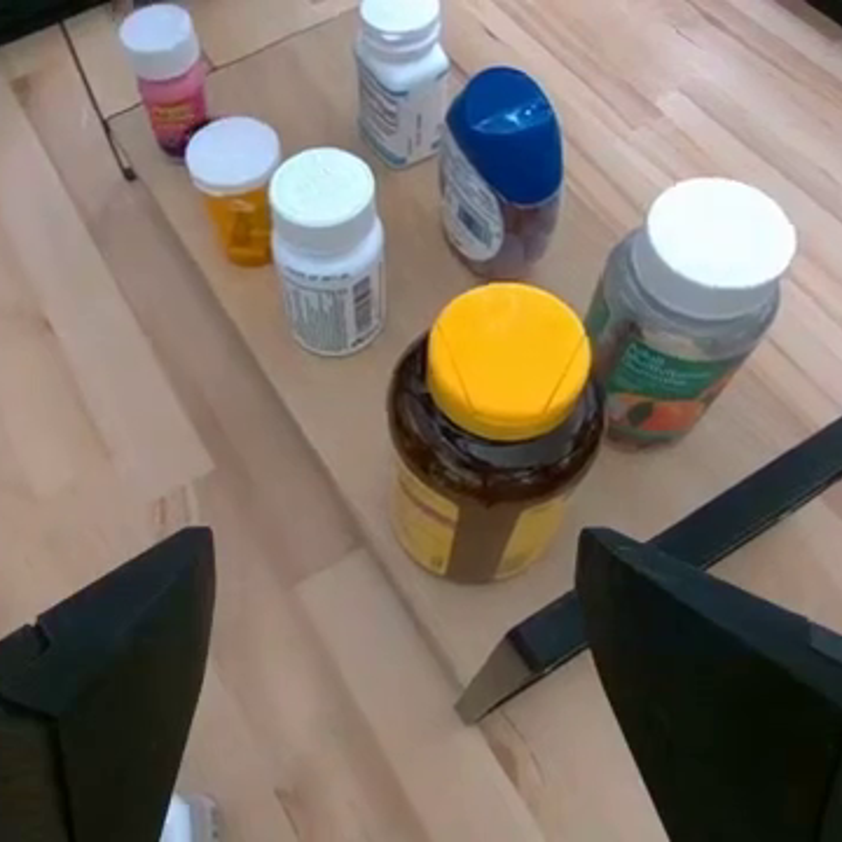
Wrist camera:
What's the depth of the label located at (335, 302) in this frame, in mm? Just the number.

344

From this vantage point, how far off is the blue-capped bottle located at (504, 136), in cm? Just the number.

32.0

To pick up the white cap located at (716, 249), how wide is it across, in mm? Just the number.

46

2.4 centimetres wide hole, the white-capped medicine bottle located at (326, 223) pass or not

no

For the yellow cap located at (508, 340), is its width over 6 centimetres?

no

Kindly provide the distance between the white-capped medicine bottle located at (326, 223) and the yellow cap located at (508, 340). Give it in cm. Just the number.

11.2

